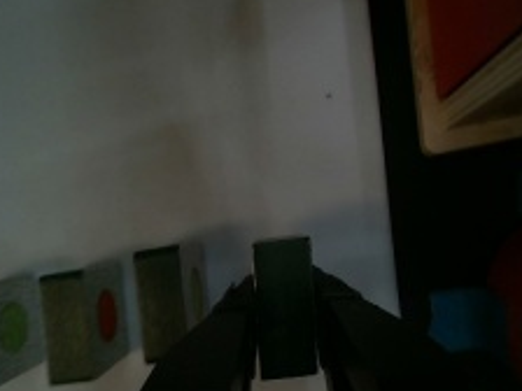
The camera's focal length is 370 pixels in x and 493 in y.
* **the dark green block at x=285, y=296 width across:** 1.8 cm
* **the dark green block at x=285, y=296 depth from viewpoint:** 11.5 cm
